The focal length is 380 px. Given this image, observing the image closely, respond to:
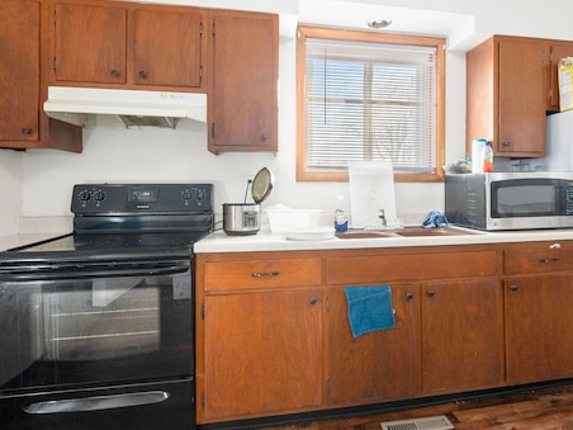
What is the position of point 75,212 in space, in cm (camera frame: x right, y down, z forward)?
(-122, -2, 236)

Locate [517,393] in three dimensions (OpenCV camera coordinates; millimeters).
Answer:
(1370, 1055, 2182)

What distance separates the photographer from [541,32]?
97.4 inches

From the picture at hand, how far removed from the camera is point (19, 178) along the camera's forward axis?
2.45 metres

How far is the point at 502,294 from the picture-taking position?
2098mm

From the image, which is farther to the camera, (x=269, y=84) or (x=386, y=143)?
(x=386, y=143)

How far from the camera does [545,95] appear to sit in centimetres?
248

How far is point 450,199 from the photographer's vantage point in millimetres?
2639

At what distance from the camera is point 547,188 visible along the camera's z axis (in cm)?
223

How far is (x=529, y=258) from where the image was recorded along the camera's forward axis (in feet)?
6.95

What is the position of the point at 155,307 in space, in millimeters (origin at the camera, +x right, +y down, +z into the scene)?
(-589, 419, 1825)

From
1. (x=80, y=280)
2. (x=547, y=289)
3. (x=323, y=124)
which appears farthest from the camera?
(x=323, y=124)

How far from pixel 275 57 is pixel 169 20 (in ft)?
2.03

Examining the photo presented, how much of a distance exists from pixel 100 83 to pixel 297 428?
210 cm

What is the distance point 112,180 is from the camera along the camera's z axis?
2.52 m

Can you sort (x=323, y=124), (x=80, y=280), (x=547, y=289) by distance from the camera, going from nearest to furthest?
(x=80, y=280)
(x=547, y=289)
(x=323, y=124)

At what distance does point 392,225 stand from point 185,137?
1.49 meters

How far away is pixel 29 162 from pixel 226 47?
4.57ft

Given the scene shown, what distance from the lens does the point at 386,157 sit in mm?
2775

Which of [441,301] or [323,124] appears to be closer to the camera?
[441,301]

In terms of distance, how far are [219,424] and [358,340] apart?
2.65 ft

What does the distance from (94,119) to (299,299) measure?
1.69 meters

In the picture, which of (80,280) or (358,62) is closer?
(80,280)
